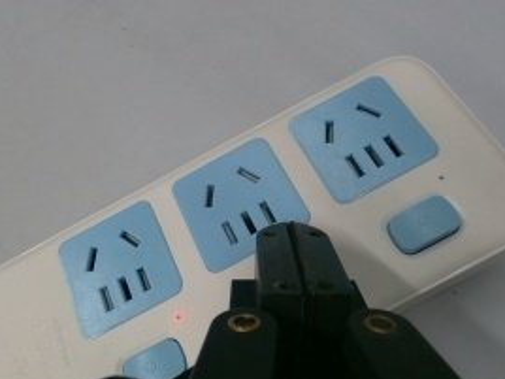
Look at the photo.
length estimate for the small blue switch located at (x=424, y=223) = 1.8 centimeters
